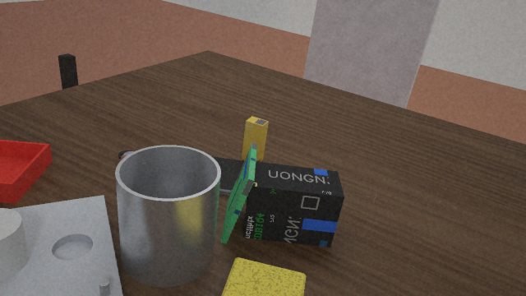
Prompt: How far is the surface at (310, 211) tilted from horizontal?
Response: 90 deg

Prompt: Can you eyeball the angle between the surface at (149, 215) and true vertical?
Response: 0 deg

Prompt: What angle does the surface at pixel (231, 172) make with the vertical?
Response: 90 deg

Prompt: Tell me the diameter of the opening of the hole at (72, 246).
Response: 3.2 centimeters

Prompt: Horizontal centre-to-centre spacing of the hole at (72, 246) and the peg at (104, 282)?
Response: 6.3 centimeters

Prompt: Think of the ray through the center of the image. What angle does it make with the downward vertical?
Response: 61 deg

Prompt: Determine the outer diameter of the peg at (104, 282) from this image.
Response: 0.7 centimeters

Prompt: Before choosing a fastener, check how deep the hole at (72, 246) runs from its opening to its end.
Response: 0.8 centimeters

